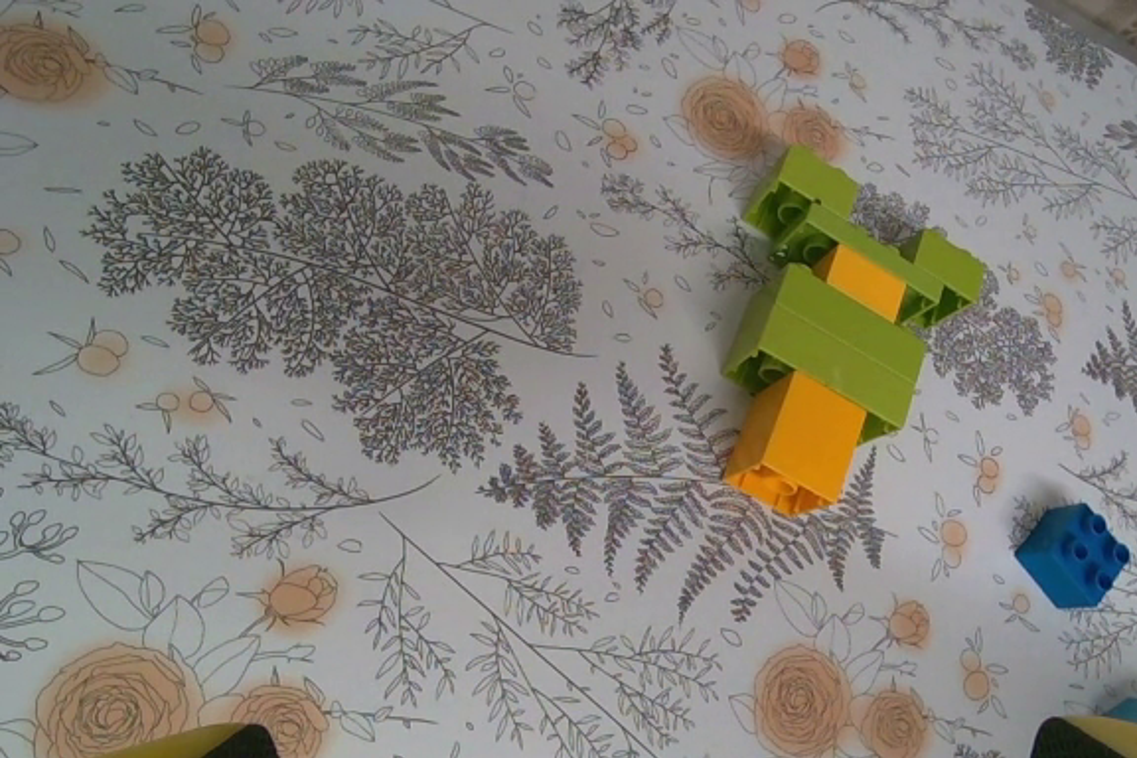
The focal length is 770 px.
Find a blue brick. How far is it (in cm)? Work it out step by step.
Pixel: (1072, 553)
Endpoints: (1044, 594), (1102, 519)
Size in pixels = sqrt((1102 - 1044)^2 + (594 - 519)^2) = 95 px
Actual size ≈ 3.9 cm
Depth = focal length * actual size / size in pixels = 770 * 3.9 / 95 = 31.6 cm
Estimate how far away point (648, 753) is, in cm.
25.8
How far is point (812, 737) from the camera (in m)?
0.279
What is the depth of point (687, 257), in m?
0.303
